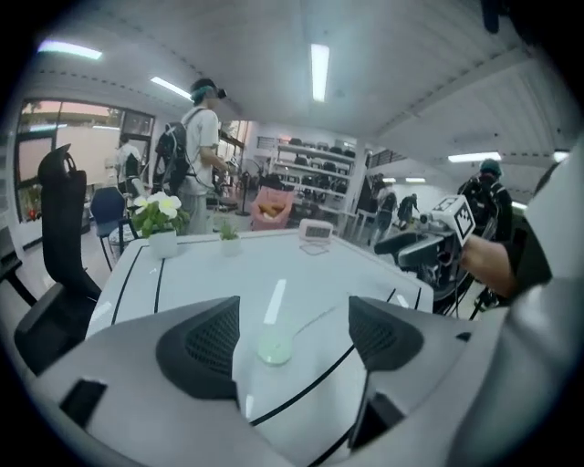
### When you look at this photo, can you tell me which of the two, the point seen at (314,319) or point (250,110), is positioned farther away from the camera that took it?
It's point (250,110).

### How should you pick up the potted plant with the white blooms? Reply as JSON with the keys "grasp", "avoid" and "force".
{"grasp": "close the jaws around the sides of the white pot and keep it upright", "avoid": "squeezing or pulling the flowers and leaves", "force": "gentle but firm"}

### Give the depth of the point seen at (273,347) relative to the camera. Give it in metres.
I'd estimate 0.16m.

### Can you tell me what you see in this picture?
Through a wide fisheye view, a gripper's two jaws reach over a white table with a pale green round object, potted plants and a small pinkish-white device on it, in a busy room with shelves, chairs and several people, some wearing backpacks.

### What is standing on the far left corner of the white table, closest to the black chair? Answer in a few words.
A white-flowered plant in a white pot

